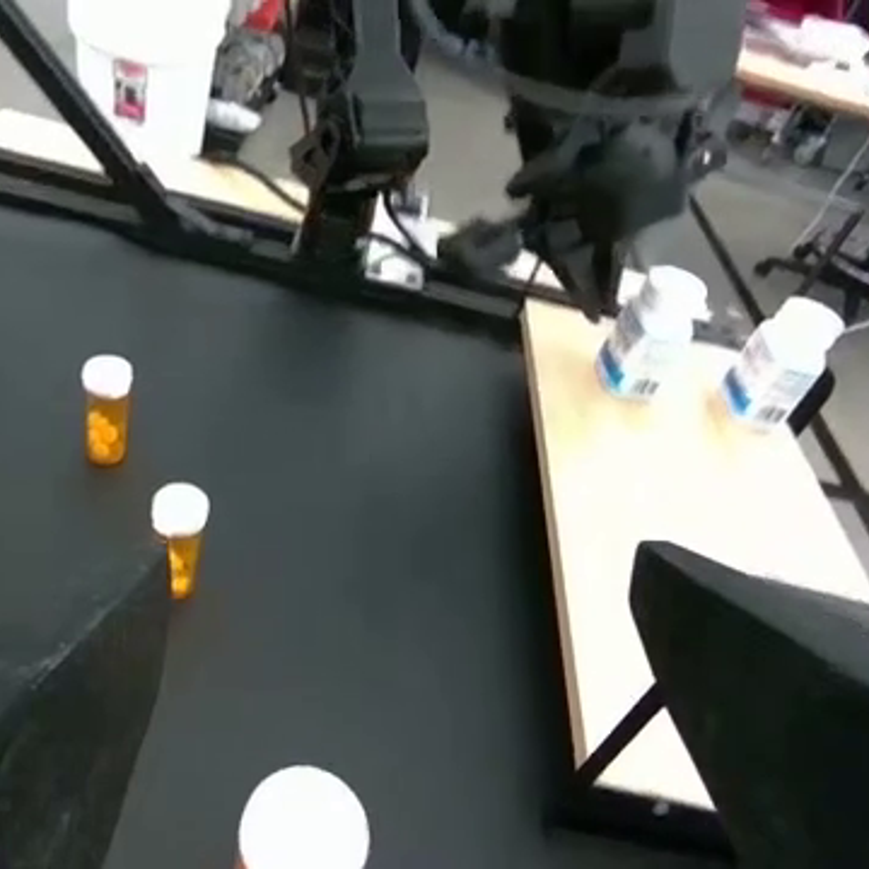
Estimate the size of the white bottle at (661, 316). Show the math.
Actual size ≈ 9.3 cm
Edge pixels: (620, 393), (686, 270)
Apparent size = √((686 − 620)² + (393 − 270)²) = 140 px
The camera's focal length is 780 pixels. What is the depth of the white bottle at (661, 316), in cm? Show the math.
Distance = focal length × actual size ÷ apparent size = 780 × 9.3 ÷ 140 = 51.8 cm
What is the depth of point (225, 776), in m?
0.34
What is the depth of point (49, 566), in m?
0.40
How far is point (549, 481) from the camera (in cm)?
46.8
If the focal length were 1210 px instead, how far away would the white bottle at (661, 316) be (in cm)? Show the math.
Distance = focal length × actual size ÷ apparent size = 1210 × 9.3 ÷ 140 = 80.4 cm
